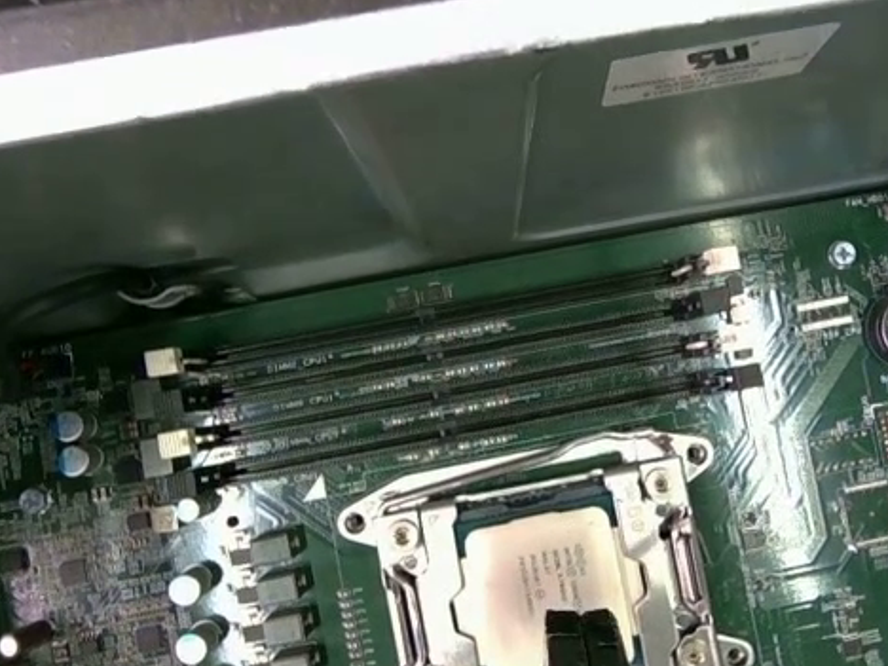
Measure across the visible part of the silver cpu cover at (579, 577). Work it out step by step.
Physical size ≈ 8.2 cm
Edge pixels: (391, 615), (698, 554)
Size in pixels = √((698 - 391)² + (615 - 554)²) = 313 px
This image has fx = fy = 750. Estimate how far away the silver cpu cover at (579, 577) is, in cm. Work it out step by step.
Depth = focal length · physical size / size in pixels = 750 · 8.2 / 313 = 19.6 cm
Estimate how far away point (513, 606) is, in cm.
19.4
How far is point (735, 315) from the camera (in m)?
0.195
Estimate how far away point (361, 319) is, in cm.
20.4
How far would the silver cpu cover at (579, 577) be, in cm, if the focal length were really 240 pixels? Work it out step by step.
Depth = focal length · physical size / size in pixels = 240 · 8.2 / 313 = 6.3 cm
